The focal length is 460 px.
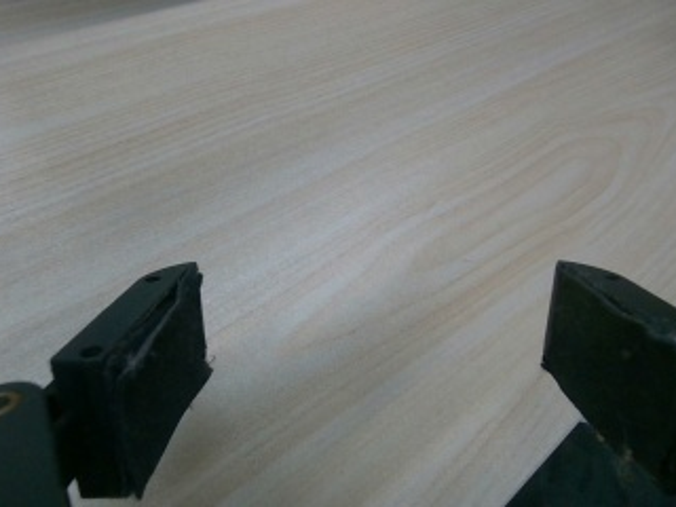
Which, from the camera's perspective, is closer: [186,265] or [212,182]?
[186,265]

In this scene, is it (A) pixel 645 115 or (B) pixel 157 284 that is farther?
(A) pixel 645 115

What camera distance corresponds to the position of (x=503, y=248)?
0.161 meters

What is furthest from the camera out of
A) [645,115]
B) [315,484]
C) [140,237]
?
[645,115]

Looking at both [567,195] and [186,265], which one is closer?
[186,265]

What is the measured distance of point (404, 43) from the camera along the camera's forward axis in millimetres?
204

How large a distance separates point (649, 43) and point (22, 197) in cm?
31.3

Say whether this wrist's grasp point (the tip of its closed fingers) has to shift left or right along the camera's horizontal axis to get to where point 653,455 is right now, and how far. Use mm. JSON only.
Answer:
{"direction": "right", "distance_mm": 37}

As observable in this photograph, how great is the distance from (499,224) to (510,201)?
1.3 cm

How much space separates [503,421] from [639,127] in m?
0.167

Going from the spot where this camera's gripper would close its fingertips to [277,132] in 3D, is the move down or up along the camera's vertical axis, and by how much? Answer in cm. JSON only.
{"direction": "up", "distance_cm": 5.1}

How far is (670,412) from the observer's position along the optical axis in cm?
6.4

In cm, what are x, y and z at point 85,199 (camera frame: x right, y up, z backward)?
(-7.4, 1.6, -13.4)

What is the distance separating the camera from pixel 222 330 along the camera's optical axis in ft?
0.410

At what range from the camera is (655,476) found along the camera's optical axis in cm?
6.7

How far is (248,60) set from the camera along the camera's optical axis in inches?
6.98

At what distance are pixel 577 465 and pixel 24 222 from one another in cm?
17.0

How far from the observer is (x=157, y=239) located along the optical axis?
133 millimetres

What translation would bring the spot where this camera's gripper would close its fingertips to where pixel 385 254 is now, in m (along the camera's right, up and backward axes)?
(0.005, 0.007, -0.035)

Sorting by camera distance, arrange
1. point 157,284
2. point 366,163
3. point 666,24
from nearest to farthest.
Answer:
point 157,284, point 366,163, point 666,24

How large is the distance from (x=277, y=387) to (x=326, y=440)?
0.018m

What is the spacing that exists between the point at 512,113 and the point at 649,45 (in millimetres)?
129

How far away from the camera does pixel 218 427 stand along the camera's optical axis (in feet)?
0.371

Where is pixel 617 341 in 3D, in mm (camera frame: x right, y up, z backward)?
(46, -14, -74)

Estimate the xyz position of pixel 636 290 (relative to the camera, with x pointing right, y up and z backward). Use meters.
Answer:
(0.052, -0.006, -0.079)

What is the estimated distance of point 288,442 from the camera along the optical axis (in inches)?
4.53

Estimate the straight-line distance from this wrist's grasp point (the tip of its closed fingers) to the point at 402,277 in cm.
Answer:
3.4
